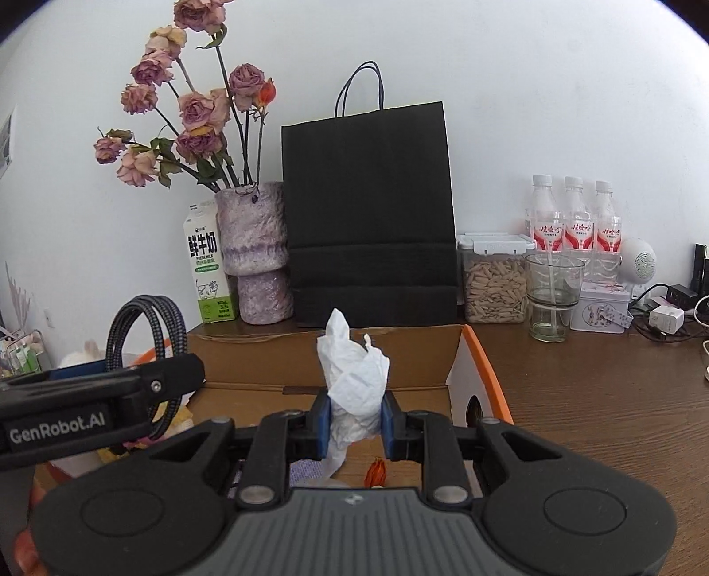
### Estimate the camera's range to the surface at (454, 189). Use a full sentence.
The camera sees the surface at (454, 189) at a depth of 50.8cm.

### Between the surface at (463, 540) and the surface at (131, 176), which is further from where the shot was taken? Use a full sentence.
Of the surface at (131, 176) and the surface at (463, 540), the one farther from the camera is the surface at (131, 176).

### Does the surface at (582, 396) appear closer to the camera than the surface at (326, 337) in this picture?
No

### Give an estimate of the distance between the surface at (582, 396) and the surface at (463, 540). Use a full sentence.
The direct distance between the surface at (582, 396) and the surface at (463, 540) works out to 32.0cm.

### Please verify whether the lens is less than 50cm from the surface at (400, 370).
Yes

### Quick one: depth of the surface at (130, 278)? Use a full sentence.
Relative to the camera, the surface at (130, 278) sits at a depth of 76.8cm.

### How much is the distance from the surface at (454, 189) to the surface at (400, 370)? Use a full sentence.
The direct distance between the surface at (454, 189) and the surface at (400, 370) works out to 34.7cm.

